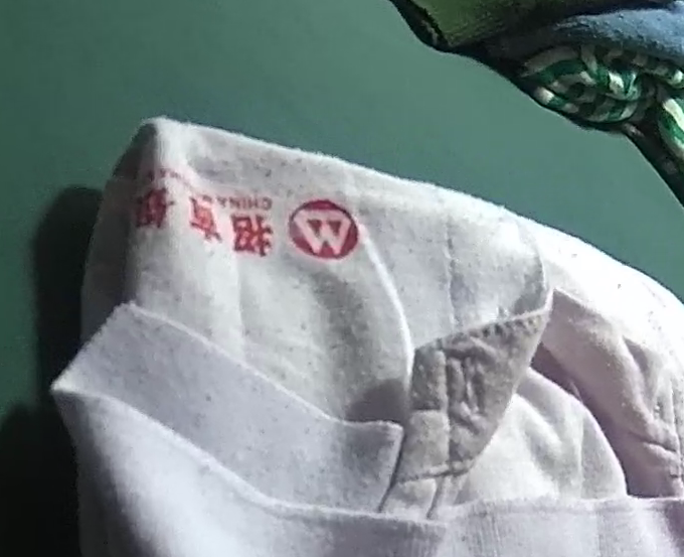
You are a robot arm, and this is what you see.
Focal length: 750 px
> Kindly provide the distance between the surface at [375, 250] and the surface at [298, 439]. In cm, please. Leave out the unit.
6
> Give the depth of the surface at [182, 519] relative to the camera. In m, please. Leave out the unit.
0.14
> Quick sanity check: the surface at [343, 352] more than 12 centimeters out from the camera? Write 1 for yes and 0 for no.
1
